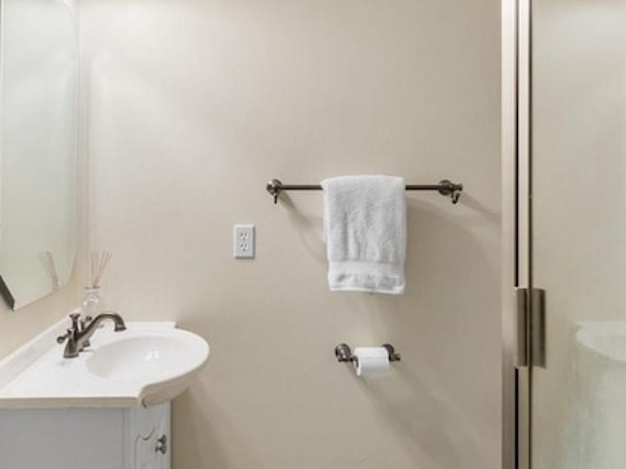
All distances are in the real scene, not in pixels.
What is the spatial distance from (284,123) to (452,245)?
772mm

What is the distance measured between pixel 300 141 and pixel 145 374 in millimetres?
970

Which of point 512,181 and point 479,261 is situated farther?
point 479,261

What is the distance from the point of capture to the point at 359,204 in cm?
175

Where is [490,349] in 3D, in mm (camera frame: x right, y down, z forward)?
(653, 429, 1939)

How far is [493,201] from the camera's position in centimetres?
191

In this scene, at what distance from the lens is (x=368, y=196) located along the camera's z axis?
1.75m

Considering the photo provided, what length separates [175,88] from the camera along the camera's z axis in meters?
1.74

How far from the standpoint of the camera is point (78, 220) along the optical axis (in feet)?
5.58

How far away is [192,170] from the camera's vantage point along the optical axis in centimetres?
176

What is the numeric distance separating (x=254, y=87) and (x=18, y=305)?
1.08 meters

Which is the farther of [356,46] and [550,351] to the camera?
[356,46]

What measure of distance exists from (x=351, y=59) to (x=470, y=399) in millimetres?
1348

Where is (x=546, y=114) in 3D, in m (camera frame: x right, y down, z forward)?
(0.39, -0.20, 0.86)

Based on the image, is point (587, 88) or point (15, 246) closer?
point (587, 88)

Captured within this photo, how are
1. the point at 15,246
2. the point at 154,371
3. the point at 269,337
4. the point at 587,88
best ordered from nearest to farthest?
the point at 587,88 < the point at 15,246 < the point at 154,371 < the point at 269,337

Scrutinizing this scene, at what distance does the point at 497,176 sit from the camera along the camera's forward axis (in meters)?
1.91

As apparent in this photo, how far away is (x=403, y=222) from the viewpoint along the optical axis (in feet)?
5.81

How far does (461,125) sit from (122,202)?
129cm

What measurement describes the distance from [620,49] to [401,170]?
1.13m

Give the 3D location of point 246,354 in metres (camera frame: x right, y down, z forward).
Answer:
(-0.25, 0.44, 1.81)

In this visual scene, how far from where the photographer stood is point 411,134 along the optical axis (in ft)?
6.08

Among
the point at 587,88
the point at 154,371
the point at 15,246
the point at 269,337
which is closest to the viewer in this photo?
the point at 587,88
